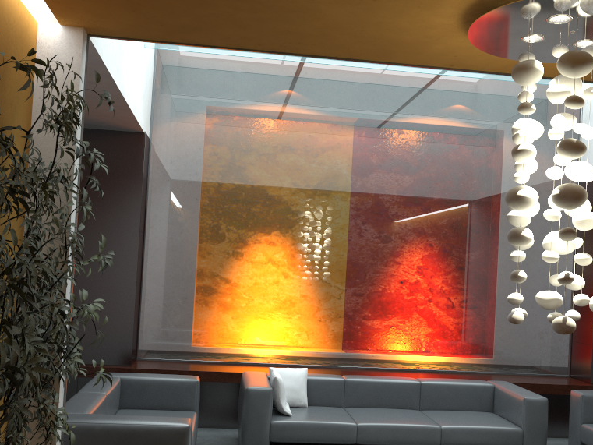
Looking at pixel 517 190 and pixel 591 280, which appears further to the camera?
pixel 591 280

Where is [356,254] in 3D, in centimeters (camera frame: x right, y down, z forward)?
(68, 36, 782)

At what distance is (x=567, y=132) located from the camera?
8184mm

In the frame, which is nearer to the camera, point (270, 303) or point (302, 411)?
point (302, 411)

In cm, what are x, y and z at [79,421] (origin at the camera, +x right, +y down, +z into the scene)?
(-137, 125, 433)

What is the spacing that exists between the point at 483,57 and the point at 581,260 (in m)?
1.44

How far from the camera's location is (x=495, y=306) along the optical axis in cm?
796

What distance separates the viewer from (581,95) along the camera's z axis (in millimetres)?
3614

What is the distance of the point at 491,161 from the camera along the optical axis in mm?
8055

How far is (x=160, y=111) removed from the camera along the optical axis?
25.2 ft

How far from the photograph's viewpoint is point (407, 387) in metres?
6.68

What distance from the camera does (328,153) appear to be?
7.85 meters

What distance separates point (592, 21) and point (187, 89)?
518 cm

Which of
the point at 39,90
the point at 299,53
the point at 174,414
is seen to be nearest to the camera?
the point at 39,90

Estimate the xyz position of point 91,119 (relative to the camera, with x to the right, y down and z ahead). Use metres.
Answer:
(-1.95, -0.98, 6.64)

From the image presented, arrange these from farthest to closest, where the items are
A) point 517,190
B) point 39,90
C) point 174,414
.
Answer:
point 174,414 > point 39,90 > point 517,190

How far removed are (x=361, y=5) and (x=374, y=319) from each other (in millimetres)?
4917

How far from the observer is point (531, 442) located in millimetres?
6086

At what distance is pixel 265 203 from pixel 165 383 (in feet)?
8.11

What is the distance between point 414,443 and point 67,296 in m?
3.46

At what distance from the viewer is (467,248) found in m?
7.96

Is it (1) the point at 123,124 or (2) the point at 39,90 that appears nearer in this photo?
(2) the point at 39,90

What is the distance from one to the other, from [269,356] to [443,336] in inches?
79.4
